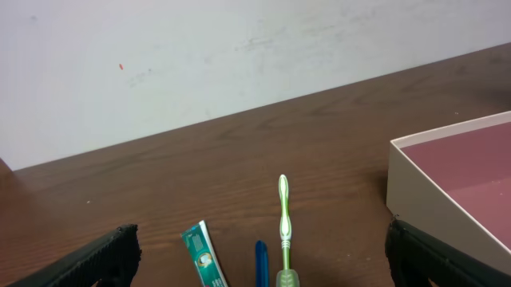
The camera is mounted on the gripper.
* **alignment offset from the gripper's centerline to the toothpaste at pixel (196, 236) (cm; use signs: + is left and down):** (7.4, 16.6)
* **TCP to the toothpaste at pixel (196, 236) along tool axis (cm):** 16.1
